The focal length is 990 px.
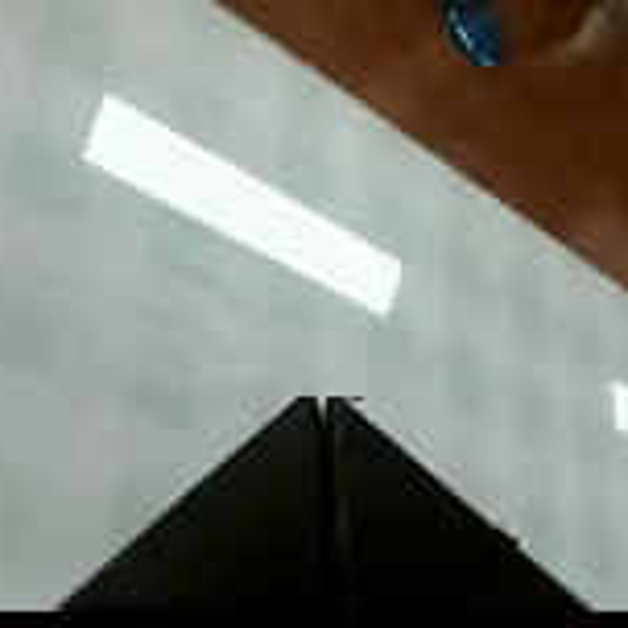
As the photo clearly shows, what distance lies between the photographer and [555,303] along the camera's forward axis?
760 millimetres

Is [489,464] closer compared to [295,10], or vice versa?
[489,464]

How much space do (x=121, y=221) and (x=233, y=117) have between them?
111 millimetres

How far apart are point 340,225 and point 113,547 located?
0.250m

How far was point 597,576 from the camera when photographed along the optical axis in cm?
69.7

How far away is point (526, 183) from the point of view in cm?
244.9

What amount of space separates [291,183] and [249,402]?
0.141m

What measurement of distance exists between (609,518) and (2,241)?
496 mm

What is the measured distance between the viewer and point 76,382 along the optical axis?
0.441 metres

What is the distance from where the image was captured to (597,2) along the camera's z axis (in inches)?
121.57

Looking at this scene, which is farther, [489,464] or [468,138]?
[468,138]

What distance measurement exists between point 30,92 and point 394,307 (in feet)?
0.845

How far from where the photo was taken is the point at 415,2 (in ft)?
7.493

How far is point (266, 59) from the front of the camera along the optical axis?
0.593m

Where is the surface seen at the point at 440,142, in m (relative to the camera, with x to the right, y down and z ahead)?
(0.281, -0.383, 2.200)

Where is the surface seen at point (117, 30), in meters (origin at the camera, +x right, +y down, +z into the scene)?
(-0.102, -0.147, 0.513)

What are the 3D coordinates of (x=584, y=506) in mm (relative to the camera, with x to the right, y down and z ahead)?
(194, 138, 711)

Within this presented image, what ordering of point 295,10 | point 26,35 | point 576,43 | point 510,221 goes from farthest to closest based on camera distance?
point 576,43
point 295,10
point 510,221
point 26,35

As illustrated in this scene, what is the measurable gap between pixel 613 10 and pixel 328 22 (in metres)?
1.522

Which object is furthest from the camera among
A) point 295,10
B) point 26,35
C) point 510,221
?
point 295,10

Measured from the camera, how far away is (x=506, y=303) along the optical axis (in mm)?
709

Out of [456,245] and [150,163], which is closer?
[150,163]

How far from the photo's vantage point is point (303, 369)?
21.42 inches
